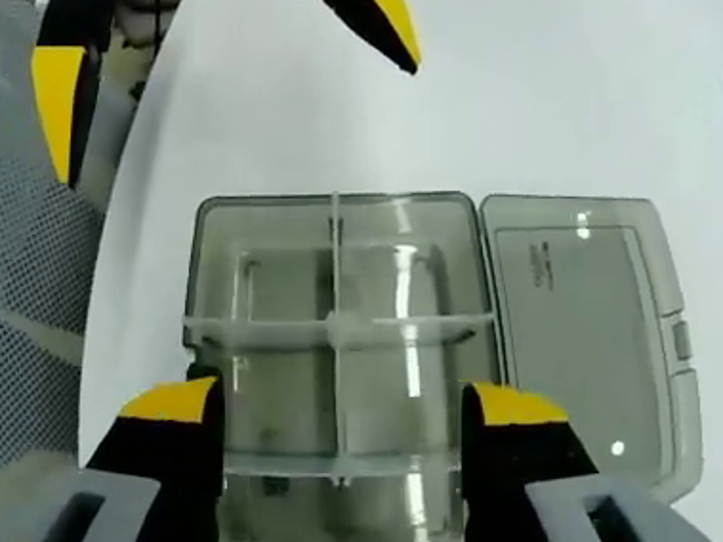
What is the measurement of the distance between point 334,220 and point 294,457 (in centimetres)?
10.7

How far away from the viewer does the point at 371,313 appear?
190 mm

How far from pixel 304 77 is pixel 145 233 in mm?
143

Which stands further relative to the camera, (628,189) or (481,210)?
(628,189)

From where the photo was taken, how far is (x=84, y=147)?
0.360 feet

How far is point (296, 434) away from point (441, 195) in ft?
0.399

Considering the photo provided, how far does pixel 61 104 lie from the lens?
9.4 centimetres

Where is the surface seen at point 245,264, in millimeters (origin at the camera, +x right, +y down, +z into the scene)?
(-58, -2, 197)

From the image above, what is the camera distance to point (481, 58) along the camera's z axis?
255 mm

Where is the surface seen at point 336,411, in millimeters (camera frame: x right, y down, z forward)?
(-10, 63, 174)

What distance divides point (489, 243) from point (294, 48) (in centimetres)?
20.0

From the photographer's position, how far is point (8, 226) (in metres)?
0.176

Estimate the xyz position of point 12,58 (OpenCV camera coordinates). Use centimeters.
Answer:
(-20.7, -11.5, 14.5)

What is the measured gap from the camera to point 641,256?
17.8 centimetres

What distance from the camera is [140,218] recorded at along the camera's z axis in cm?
20.4

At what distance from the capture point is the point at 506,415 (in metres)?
0.091

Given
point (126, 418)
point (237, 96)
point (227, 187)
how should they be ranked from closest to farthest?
point (126, 418)
point (227, 187)
point (237, 96)

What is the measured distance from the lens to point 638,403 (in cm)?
15.3

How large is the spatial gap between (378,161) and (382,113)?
0.037 metres

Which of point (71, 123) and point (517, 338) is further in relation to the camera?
point (517, 338)

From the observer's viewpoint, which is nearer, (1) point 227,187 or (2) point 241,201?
(2) point 241,201

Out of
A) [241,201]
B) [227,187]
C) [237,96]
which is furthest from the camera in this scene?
[237,96]

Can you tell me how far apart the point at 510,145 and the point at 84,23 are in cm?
23.0
